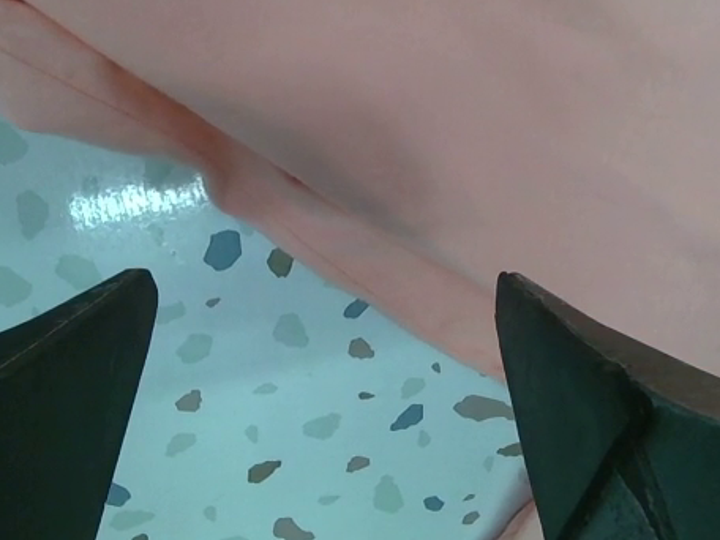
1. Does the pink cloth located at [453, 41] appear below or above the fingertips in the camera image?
above
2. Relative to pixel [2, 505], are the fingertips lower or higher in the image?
higher
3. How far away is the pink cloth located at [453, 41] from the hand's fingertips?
approx 9.4cm
